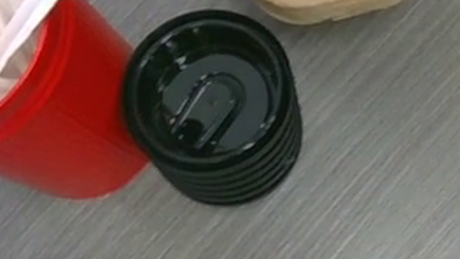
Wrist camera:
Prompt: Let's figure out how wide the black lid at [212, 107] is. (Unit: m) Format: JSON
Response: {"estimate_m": 0.086}

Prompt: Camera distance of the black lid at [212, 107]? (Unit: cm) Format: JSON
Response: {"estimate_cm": 36.2}

